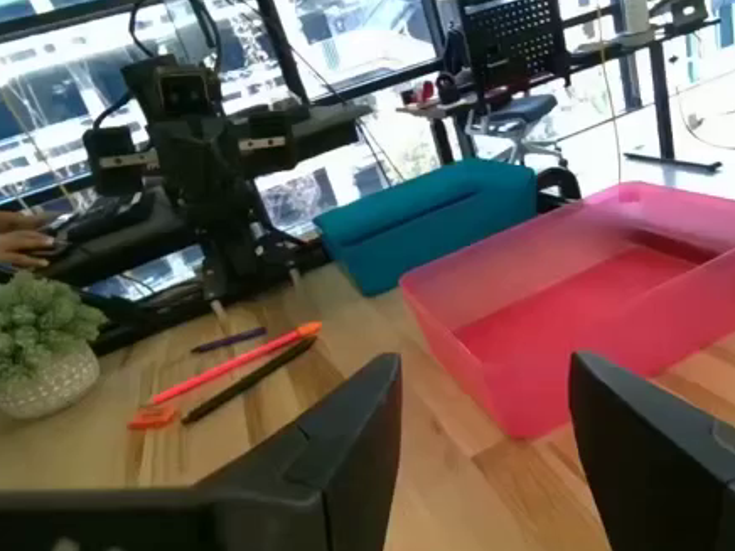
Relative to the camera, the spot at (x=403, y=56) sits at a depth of 3655mm.
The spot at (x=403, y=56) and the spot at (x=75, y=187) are 2209mm apart.
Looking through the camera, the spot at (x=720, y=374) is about 329mm away.
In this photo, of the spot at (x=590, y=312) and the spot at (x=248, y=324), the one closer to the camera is the spot at (x=590, y=312).
